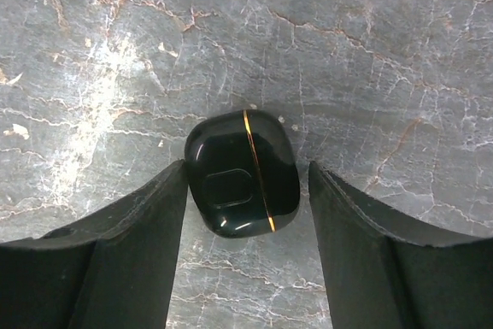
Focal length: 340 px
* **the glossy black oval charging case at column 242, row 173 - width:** 4 cm.
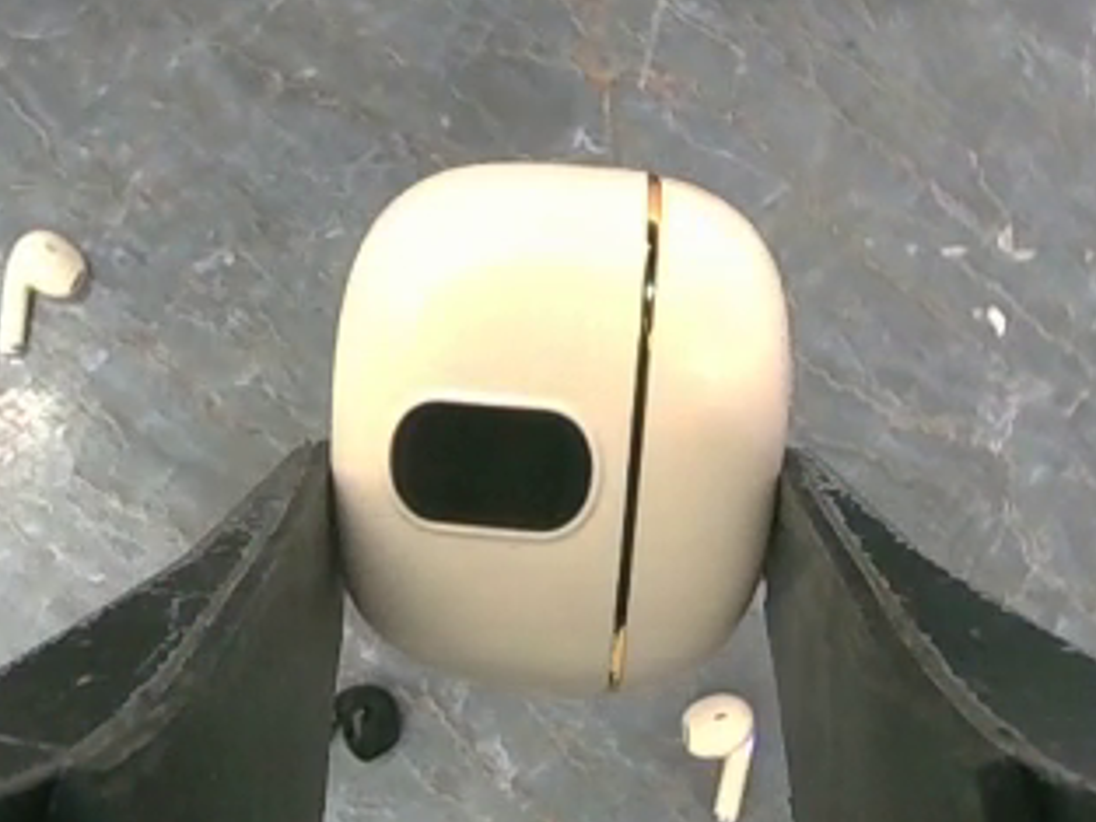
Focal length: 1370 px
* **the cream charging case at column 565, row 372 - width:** 4 cm.
